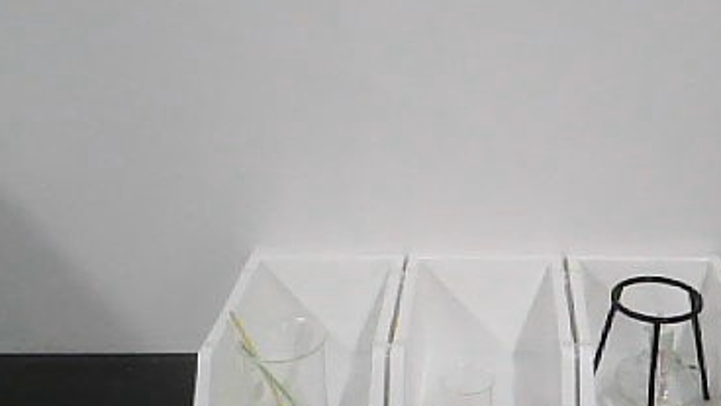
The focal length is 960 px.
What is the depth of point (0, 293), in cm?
98.7
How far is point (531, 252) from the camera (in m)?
0.966
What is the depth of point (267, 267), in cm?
95.9
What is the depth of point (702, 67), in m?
0.889
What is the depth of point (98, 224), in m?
0.962
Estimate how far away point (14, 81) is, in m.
0.898
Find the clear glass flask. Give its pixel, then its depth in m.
(672, 361), 0.866 m
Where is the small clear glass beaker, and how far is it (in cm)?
(469, 387), 92.9 cm
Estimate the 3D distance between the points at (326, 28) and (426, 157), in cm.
15.1
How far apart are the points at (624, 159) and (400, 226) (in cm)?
22.9
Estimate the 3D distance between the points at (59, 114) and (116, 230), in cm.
12.4
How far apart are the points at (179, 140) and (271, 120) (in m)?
0.093
